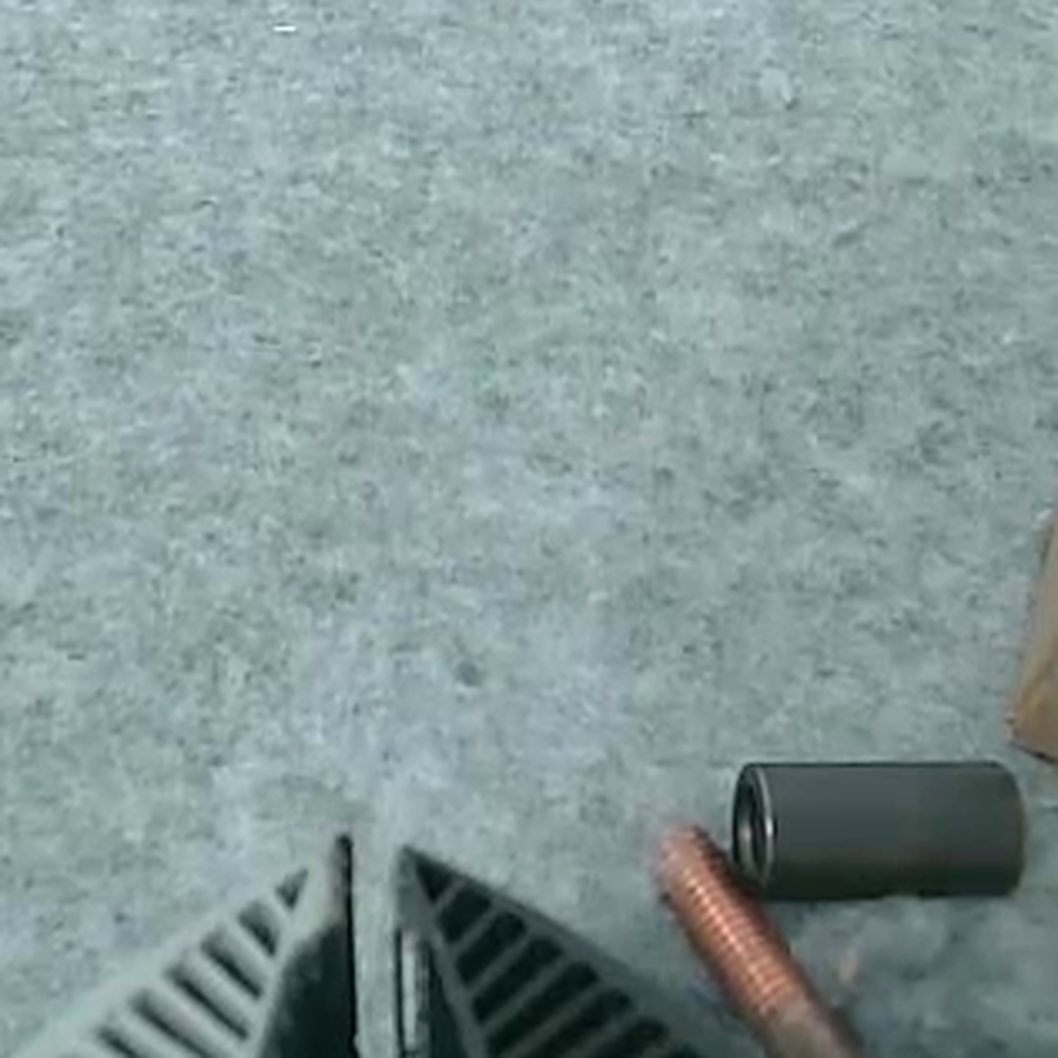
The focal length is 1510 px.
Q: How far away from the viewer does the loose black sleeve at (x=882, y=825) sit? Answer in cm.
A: ~18.7 centimeters.
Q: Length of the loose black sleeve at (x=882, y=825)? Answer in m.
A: ~0.036 meters.
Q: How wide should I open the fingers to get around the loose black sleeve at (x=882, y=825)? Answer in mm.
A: ~17 millimeters.
